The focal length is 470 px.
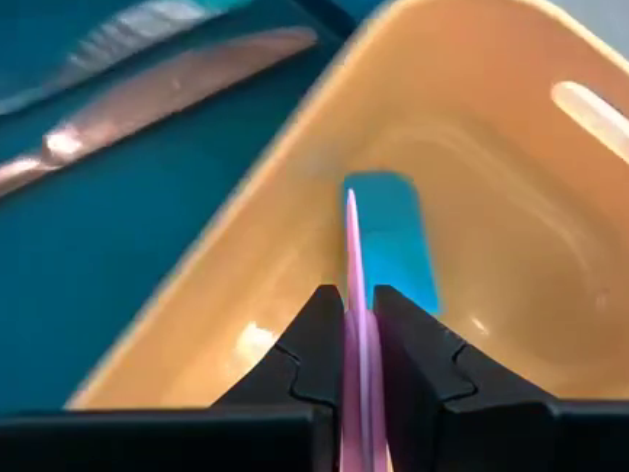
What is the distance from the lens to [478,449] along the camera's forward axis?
0.052 metres

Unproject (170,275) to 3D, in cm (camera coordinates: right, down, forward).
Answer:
(-6.0, 1.6, 19.7)

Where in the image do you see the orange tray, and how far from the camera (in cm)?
(517, 190), 18.1 cm

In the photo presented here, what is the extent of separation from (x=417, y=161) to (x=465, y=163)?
0.018 meters

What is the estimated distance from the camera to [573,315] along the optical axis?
7.36 inches

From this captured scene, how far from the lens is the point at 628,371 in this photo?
0.589ft

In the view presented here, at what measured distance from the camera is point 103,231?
199 millimetres

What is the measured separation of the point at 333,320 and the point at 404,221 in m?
0.098

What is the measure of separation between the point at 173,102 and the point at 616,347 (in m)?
0.201

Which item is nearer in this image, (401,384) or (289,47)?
(401,384)

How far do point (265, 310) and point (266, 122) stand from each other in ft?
0.249

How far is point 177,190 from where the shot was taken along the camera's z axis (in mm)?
197

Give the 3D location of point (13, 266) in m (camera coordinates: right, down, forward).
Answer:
(-0.128, 0.013, 0.201)

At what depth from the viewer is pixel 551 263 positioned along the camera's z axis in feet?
0.610

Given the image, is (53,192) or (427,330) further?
(53,192)

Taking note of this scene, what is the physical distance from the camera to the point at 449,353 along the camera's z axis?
73 millimetres

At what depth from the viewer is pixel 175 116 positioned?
0.197 m
